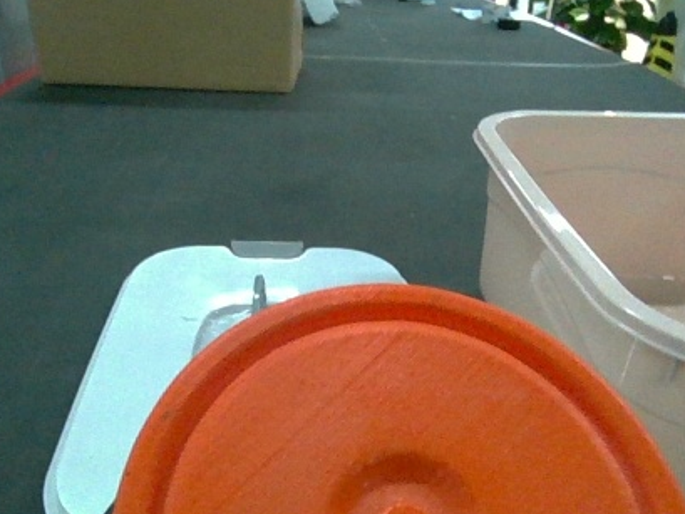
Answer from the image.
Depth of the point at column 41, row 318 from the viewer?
The camera is 0.524 meters from the point at column 41, row 318.
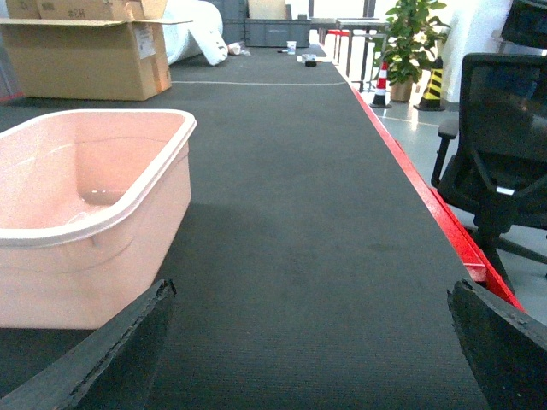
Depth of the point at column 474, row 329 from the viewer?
The camera is 0.088 meters from the point at column 474, row 329.
